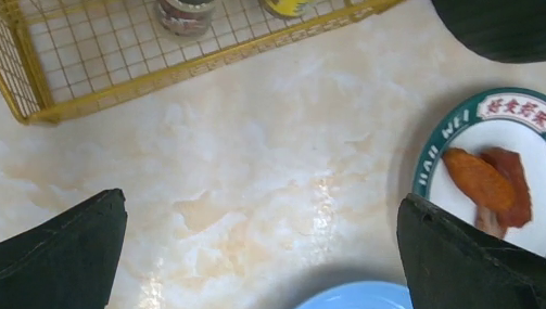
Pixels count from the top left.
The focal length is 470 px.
**Question:** am i right that point (145, 100) is further from camera than point (405, 254)
Reply YES or NO.
**Answer:** YES

**Question:** Camera distance of point (293, 223)? Report lengths in mm. Reply in plain English.
**Answer:** It's about 389 mm away.

**Question:** distance from camera to point (427, 175)? Report lengths in mm. Reply in plain English.
**Answer:** 403 mm from the camera.

**Question:** What's the depth of point (416, 49) in this frame? Report lengths in mm. Reply in plain English.
**Answer:** It's about 415 mm away.

**Question:** At what distance from the camera does point (429, 191) appear? Report lengths in mm. Reply in plain English.
**Answer:** I'd estimate 408 mm.

**Question:** Give the depth of point (345, 218) relative to the camera. Report lengths in mm. Reply in plain English.
**Answer:** About 401 mm from the camera.

